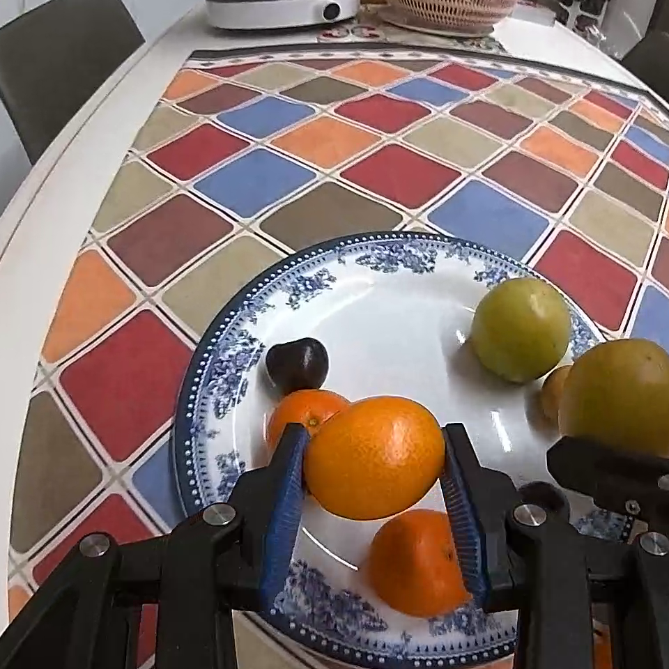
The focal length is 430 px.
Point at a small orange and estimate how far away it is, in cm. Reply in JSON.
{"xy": [372, 461], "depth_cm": 9.8}
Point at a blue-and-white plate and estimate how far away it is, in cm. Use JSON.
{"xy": [391, 304], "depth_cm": 22.7}
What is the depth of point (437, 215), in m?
0.280
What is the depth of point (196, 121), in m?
0.346
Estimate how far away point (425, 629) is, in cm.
13.2
